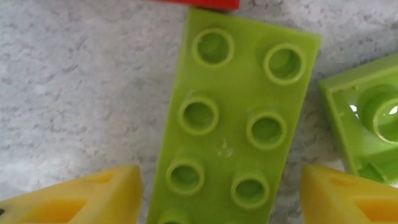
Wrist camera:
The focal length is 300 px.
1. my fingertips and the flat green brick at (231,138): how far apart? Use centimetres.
about 2.5 cm
